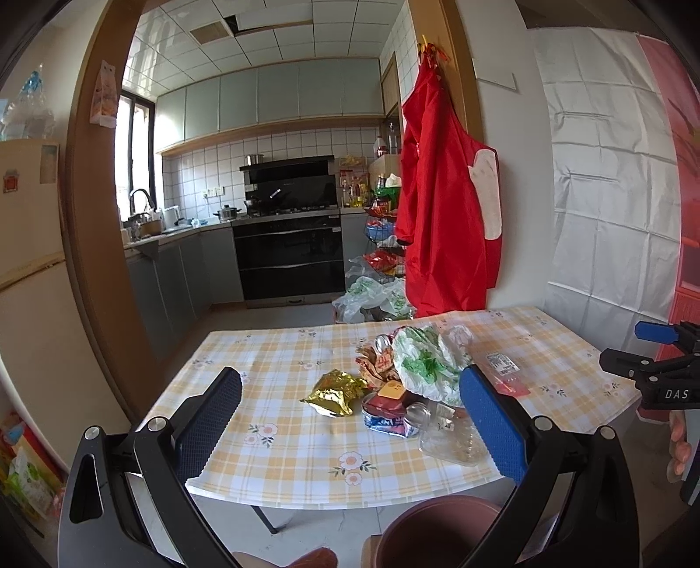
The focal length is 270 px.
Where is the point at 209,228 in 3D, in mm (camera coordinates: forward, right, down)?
(2010, -1161, -523)

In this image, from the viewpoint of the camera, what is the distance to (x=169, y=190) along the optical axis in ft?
7.565

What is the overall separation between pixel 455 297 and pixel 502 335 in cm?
21.6

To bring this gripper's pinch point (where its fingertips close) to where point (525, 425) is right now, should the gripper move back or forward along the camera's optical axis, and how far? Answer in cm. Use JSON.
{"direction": "back", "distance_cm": 6.2}

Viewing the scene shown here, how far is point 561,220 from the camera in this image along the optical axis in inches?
29.51

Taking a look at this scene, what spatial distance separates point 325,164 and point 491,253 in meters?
2.060

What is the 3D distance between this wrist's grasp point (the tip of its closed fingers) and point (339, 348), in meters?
0.615

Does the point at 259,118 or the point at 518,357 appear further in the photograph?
the point at 259,118

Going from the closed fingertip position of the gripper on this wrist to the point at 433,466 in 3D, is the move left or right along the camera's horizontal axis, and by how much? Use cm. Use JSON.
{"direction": "right", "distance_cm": 14.0}

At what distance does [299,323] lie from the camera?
2003mm

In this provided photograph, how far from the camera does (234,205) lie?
250.1cm

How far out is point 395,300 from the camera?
1450 mm

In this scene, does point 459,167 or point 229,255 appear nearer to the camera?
point 459,167

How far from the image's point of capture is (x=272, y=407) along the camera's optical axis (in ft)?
1.694

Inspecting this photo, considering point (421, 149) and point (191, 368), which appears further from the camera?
point (421, 149)

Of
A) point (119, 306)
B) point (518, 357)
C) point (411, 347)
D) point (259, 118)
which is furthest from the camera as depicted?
point (259, 118)

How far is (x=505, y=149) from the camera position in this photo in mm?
692

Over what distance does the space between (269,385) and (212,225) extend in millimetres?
1872

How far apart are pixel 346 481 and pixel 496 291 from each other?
0.800 metres

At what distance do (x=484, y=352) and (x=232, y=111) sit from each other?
262.9 cm

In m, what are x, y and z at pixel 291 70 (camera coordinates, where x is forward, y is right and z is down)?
(1.817, -0.522, -2.020)

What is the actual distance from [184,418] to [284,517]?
0.903m

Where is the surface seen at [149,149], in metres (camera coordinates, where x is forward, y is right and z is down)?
(1.926, -2.053, -1.462)

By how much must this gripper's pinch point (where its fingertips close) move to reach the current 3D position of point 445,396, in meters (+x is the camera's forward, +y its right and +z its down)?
(0.290, 0.169, 0.148)

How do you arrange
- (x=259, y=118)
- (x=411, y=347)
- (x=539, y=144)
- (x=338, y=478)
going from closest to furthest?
(x=338, y=478) < (x=411, y=347) < (x=539, y=144) < (x=259, y=118)

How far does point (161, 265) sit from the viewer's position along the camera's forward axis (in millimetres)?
1440

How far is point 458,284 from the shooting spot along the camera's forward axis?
83.3cm
